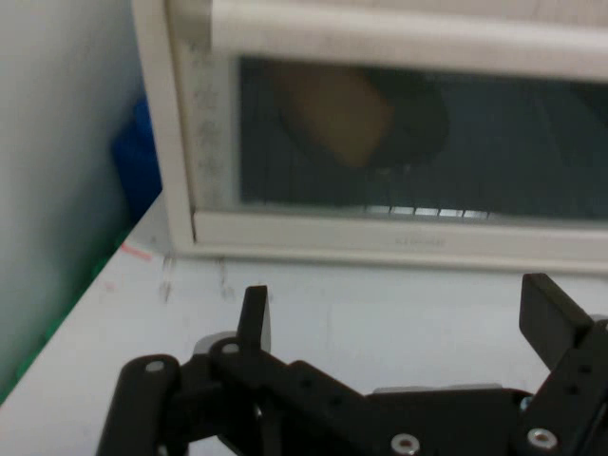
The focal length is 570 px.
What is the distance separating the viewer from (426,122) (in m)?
0.40

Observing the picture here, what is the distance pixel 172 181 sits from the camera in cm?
44.0

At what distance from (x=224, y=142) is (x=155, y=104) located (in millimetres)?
58

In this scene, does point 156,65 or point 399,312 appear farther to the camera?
point 399,312

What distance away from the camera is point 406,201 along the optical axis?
18.22 inches

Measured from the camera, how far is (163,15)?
1.073 feet

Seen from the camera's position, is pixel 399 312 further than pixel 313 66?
Yes

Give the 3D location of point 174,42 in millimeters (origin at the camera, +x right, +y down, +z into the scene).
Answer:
(-78, -111, 347)

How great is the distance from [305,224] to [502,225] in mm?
164

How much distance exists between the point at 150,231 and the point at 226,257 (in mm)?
82

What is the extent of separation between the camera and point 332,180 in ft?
1.46

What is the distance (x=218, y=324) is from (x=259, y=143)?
164 mm

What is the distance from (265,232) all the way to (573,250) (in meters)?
0.27

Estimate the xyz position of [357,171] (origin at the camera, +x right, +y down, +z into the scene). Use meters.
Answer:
(0.040, -0.043, 0.437)

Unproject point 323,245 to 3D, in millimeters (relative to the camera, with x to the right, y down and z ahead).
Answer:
(17, 16, 503)

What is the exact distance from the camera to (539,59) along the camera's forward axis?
1.047 ft

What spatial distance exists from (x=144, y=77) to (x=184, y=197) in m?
0.12

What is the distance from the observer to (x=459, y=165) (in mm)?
429

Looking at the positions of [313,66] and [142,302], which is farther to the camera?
[142,302]

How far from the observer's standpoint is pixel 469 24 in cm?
30.9

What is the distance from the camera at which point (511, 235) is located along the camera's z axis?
0.49 metres
